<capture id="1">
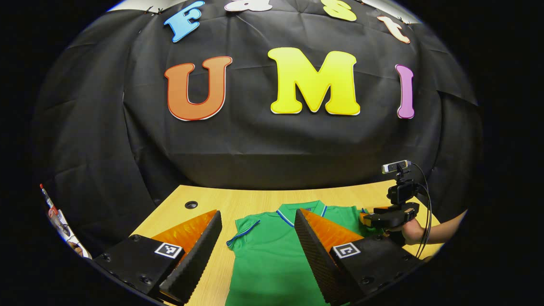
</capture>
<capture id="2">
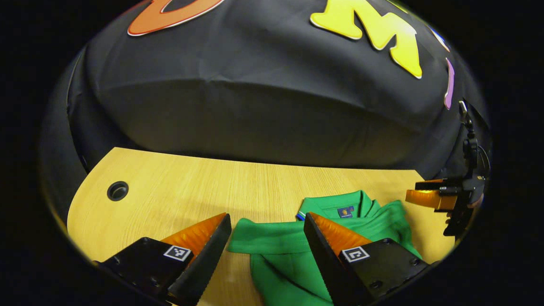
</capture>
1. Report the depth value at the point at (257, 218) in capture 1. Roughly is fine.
Around 46cm.
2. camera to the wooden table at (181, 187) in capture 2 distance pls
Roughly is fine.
It's about 23cm away.
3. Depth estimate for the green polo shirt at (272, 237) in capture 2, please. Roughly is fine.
18cm or so.
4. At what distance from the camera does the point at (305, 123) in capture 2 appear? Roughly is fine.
It's 28cm away.
